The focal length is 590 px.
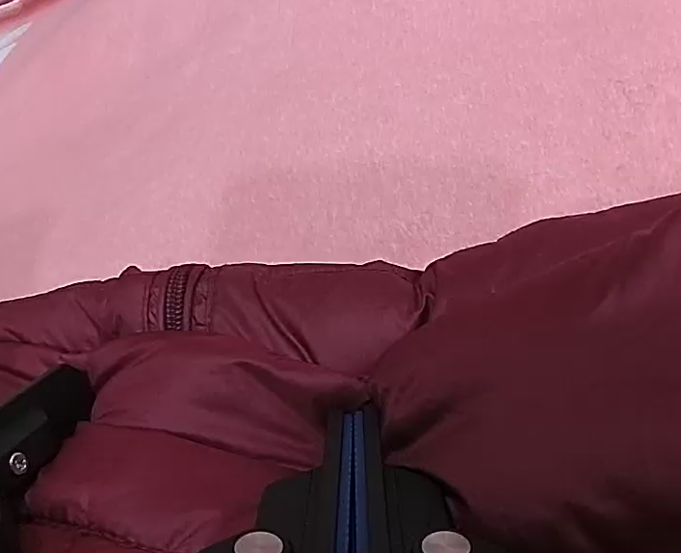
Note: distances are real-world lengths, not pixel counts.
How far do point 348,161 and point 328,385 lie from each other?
86mm

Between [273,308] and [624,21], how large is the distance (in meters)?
0.15

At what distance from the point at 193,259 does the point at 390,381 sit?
9.4 centimetres

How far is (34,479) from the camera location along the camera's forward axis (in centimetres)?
12.0

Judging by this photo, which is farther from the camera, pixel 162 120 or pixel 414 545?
pixel 162 120

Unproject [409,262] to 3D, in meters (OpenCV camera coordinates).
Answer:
(0.018, -0.004, 0.152)

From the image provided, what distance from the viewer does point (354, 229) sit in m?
0.17

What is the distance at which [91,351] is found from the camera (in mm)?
148

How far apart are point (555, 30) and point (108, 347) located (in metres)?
0.17

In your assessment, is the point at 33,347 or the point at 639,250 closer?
the point at 639,250

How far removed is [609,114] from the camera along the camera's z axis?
15.4 cm

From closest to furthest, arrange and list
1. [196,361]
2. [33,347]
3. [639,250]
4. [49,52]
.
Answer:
[639,250], [196,361], [33,347], [49,52]

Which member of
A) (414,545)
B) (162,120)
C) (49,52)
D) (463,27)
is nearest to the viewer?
(414,545)

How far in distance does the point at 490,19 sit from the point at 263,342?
14.3 cm

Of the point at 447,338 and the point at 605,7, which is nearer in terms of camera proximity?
the point at 447,338

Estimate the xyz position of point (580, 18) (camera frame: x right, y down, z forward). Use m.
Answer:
(0.082, -0.089, 0.180)

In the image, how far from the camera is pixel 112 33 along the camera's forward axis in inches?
12.45

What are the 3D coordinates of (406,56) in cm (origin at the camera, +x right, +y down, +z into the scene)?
(2.3, -7.9, 20.3)

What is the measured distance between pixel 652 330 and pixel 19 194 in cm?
28.7

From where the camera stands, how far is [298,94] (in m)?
0.22

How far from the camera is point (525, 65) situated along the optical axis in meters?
0.18

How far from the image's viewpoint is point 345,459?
0.333ft

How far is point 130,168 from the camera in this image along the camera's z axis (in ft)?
0.78
